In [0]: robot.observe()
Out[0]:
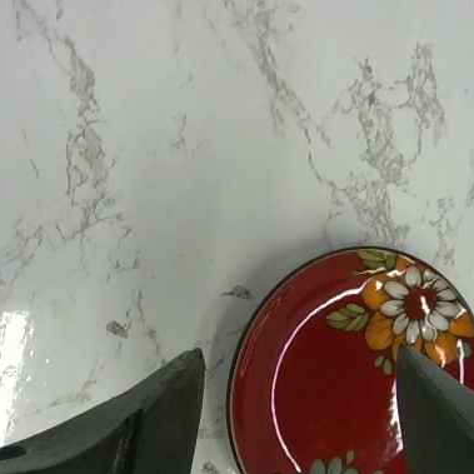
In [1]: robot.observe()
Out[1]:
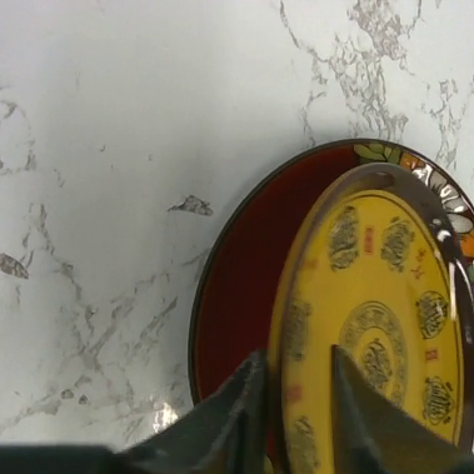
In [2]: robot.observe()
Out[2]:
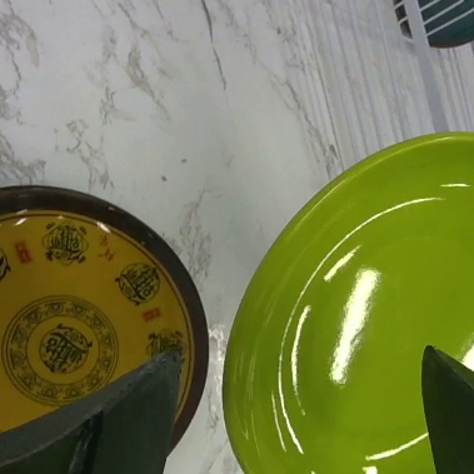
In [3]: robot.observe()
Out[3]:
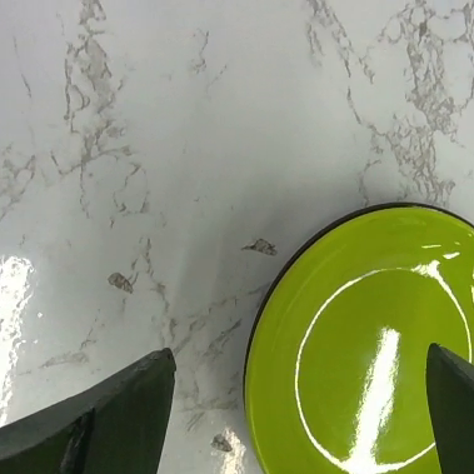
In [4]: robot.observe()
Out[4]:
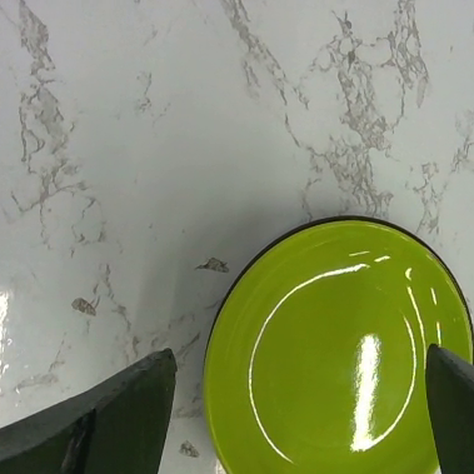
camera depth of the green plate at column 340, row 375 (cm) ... 26.4
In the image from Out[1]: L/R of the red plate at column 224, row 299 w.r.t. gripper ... left
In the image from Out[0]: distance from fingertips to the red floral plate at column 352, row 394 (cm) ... 12.9
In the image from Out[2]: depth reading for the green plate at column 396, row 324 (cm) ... 18.8
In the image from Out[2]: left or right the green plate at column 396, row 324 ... right
